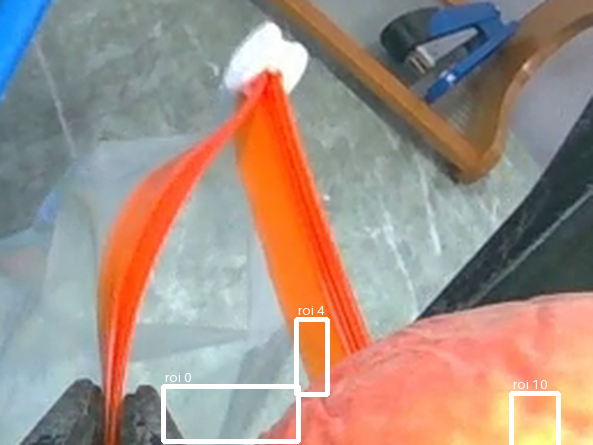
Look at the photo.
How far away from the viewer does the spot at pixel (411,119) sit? 722 mm
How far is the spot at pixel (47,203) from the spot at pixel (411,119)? 315 mm
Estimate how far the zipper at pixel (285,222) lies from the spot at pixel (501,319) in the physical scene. 74 mm
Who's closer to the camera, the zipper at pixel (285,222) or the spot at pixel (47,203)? the zipper at pixel (285,222)
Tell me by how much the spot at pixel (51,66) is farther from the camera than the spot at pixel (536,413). 442 mm
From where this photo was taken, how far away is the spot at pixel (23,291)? 447 mm
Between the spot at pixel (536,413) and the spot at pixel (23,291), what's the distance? 376 mm
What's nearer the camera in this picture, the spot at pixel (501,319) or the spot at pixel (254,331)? the spot at pixel (501,319)
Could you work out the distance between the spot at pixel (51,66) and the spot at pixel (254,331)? 184 mm
